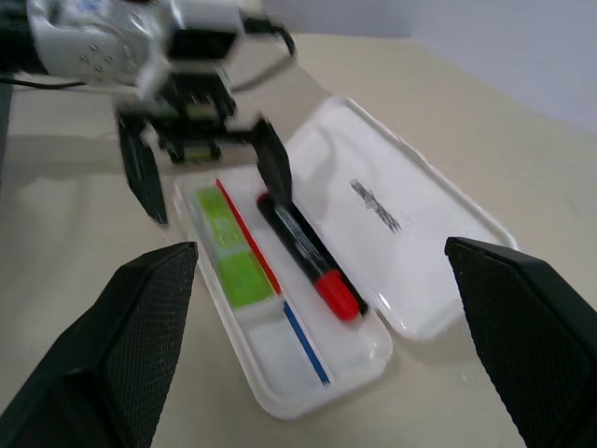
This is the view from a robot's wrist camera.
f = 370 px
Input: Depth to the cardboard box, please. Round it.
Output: I don't see a cardboard box.
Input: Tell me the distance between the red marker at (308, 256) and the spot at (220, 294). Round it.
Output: 7 centimetres
